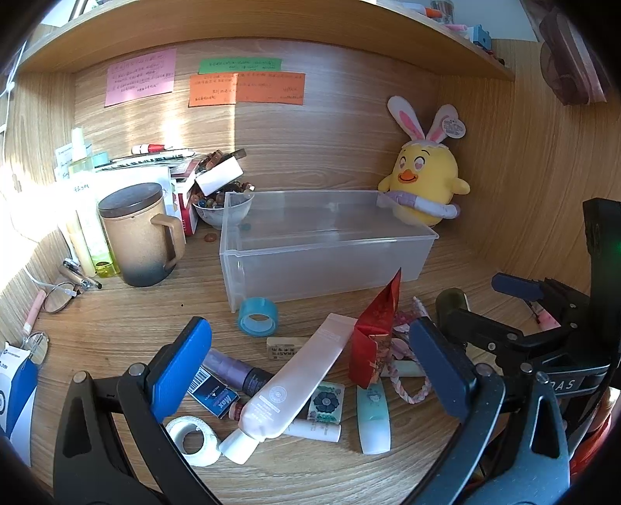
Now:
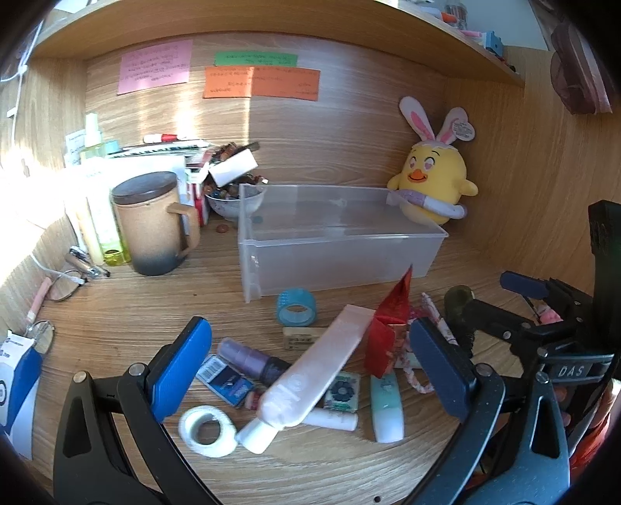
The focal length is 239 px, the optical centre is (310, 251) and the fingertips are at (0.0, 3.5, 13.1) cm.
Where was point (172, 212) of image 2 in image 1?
[156, 223]
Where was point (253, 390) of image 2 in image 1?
[236, 401]
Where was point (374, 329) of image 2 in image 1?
[356, 340]
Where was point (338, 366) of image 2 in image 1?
[321, 376]
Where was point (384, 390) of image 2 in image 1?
[370, 401]
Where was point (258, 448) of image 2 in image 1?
[240, 459]
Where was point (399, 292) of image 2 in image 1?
[386, 299]
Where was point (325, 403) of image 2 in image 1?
[309, 414]
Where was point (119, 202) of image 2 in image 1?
[105, 215]
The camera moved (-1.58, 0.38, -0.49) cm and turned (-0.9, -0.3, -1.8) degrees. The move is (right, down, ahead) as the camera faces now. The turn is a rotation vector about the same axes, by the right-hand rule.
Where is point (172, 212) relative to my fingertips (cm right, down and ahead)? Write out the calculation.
In image 1: (156, 223)
Lens distortion: too large to triangulate
Depth by eye ~ 23.2 cm
Right of the camera ~ -15.4 cm
Down from the camera ~ -4.3 cm
Offset = (right, down, depth) - fingertips = (-15.4, -4.3, 23.2) - (0.0, 3.5, 13.1) = (-15.4, -7.8, 10.1) cm
Would the fingertips close on that exact spot? no
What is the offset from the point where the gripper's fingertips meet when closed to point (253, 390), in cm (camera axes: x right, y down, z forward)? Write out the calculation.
In image 1: (236, 401)
Lens distortion: too large to triangulate
Depth by eye ~ 16.1 cm
Right of the camera ~ -4.5 cm
Down from the camera ~ 11.0 cm
Offset = (right, down, depth) - fingertips = (-4.5, 11.0, 16.1) - (0.0, 3.5, 13.1) = (-4.5, 7.5, 3.0) cm
Would the fingertips close on that exact spot? no
